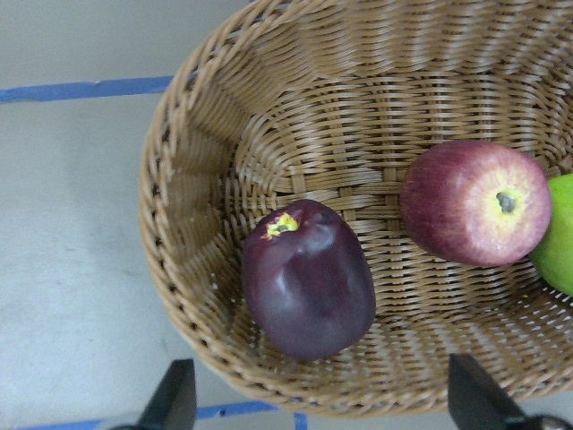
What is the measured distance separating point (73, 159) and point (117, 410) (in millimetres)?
183

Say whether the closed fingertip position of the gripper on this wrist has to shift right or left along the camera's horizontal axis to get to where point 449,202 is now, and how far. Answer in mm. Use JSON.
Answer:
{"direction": "right", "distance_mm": 72}

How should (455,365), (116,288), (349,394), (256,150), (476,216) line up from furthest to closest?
(116,288) > (256,150) > (349,394) > (476,216) > (455,365)

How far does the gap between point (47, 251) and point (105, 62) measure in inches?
5.14

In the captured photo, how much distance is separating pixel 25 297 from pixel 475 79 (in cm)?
33.5

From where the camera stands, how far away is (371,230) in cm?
27.9

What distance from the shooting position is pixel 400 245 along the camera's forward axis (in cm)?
28.4

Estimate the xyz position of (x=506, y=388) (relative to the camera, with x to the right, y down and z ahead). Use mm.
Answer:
(127, 101, 242)

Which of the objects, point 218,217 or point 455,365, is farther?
point 218,217

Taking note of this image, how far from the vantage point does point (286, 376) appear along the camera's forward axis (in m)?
0.235

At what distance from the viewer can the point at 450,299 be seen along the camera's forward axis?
0.294 metres

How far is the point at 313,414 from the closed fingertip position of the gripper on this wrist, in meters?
0.093

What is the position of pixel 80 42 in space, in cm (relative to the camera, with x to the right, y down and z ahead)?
(-13.0, -10.8, 25.9)

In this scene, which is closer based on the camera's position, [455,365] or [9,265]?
[455,365]

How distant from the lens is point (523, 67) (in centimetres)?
27.0

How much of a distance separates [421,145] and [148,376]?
250 mm

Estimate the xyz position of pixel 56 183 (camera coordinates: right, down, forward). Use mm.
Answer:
(-152, -21, 272)

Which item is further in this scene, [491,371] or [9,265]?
[9,265]

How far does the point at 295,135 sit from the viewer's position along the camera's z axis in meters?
0.264

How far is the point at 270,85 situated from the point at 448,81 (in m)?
0.117

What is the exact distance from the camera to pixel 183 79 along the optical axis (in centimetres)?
20.0

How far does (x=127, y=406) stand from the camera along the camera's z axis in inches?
11.91

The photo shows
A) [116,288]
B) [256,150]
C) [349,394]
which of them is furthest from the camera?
[116,288]

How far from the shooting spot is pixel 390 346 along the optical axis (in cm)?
27.3

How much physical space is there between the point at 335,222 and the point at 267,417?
0.183 m

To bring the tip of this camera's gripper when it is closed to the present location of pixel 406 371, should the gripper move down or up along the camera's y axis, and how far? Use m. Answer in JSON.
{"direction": "down", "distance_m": 0.039}

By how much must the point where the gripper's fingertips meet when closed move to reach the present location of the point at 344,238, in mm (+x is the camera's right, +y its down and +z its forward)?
(17, -45, 56)
